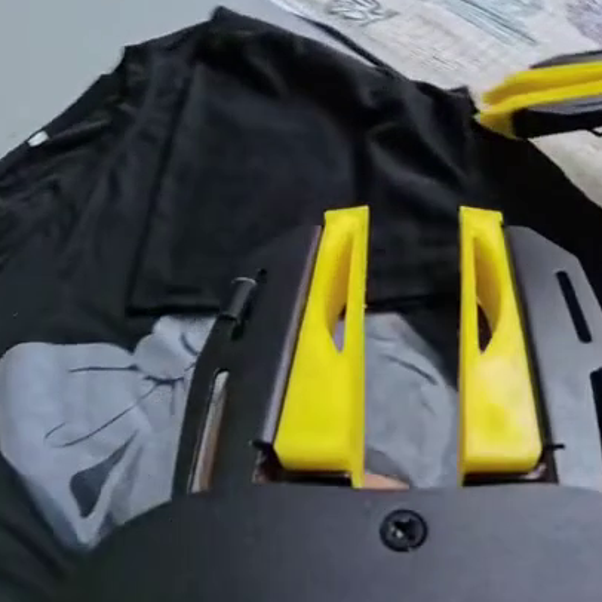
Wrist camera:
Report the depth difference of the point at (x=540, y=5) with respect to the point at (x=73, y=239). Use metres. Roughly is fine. The front-to-back separation from the point at (x=73, y=239) back to the point at (x=540, y=5) is 0.10 m.
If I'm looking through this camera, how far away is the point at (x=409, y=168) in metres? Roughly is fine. In camera coordinates, the point at (x=409, y=168) has a depth of 0.35 m.
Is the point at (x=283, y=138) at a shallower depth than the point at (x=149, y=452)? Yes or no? No
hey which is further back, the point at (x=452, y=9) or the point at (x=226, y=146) Comparing how far the point at (x=452, y=9) and the point at (x=226, y=146) are from the camera, the farther is the point at (x=452, y=9).
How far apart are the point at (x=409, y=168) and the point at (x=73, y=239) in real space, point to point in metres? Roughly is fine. The distance separating the point at (x=409, y=168) and the point at (x=73, y=239) is roughly 0.32 m.
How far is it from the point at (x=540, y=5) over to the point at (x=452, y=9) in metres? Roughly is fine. The estimated distance from the point at (x=452, y=9) to the point at (x=540, y=5) is 0.17 m.
